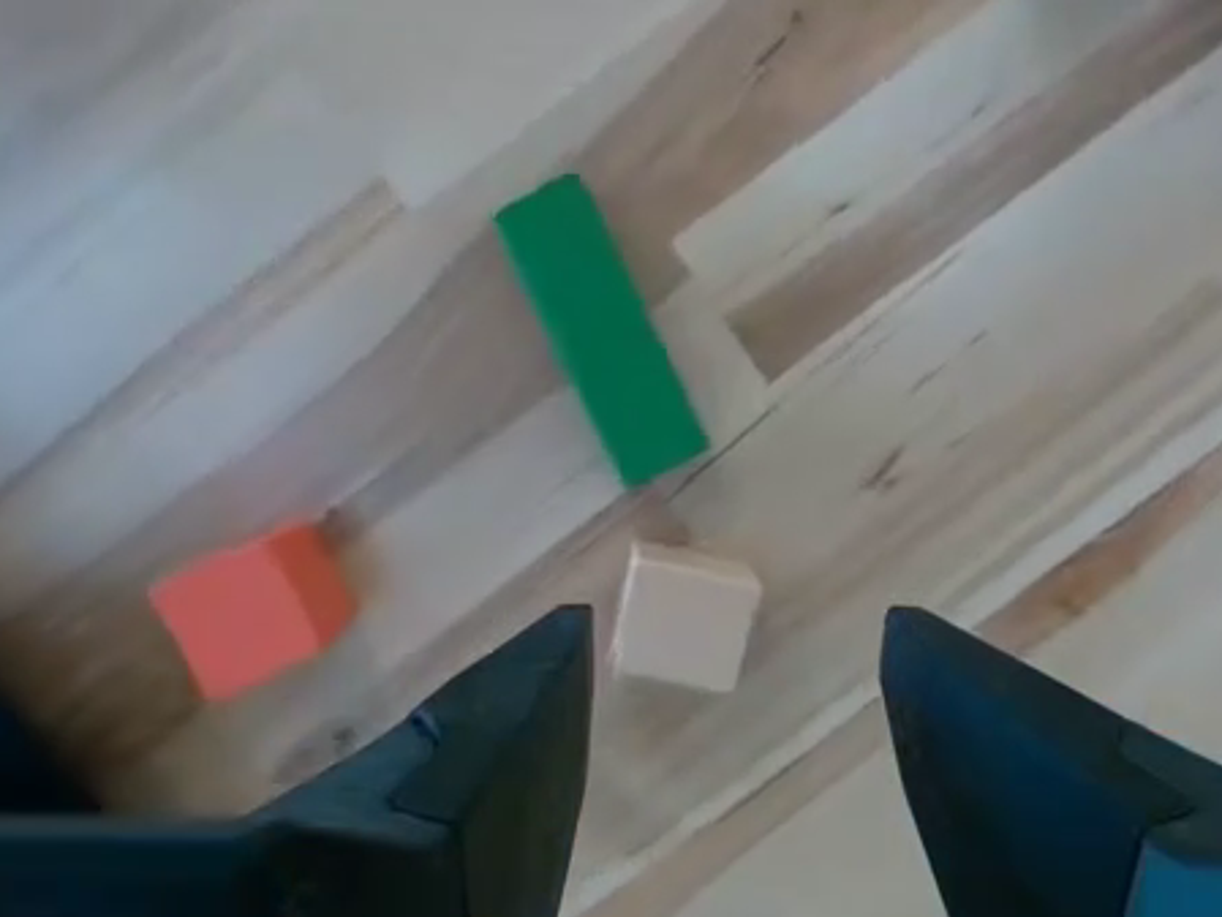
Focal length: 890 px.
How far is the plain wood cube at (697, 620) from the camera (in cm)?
21.9
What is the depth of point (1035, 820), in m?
0.074
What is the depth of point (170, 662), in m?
0.228
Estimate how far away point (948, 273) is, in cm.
23.0
